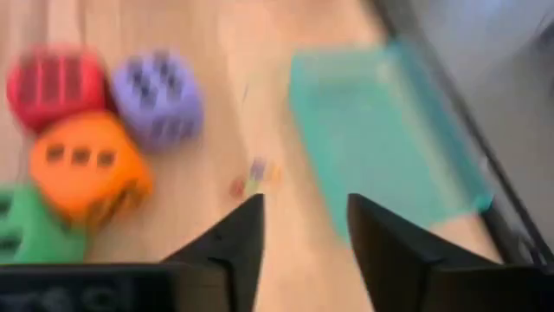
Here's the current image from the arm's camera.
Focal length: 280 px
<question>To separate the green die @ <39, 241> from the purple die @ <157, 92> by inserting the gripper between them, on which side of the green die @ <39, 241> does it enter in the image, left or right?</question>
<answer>Right.</answer>
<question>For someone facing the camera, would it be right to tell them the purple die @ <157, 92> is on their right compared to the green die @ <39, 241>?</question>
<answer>No.</answer>
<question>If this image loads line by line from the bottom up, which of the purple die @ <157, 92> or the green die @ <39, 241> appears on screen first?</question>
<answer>The green die.</answer>
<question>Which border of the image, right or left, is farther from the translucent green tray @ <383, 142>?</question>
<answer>Left.</answer>
